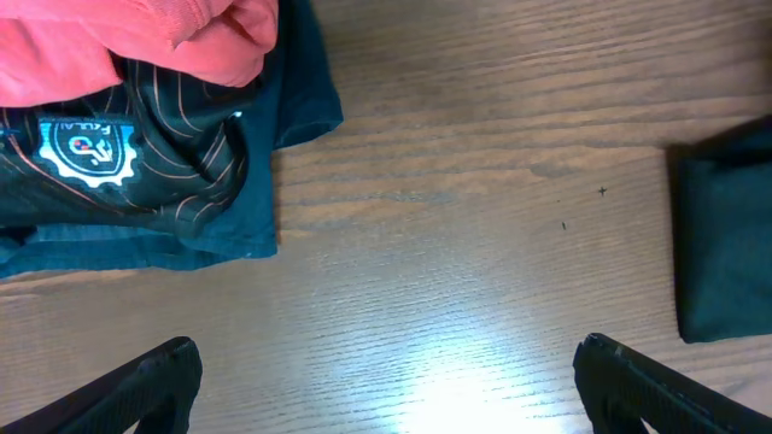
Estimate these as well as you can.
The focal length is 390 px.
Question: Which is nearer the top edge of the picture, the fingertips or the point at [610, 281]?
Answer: the point at [610, 281]

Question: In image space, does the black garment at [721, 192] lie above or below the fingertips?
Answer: above

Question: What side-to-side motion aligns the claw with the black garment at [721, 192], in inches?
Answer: right: 10 in

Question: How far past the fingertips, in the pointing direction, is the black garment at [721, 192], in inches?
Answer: 8 in

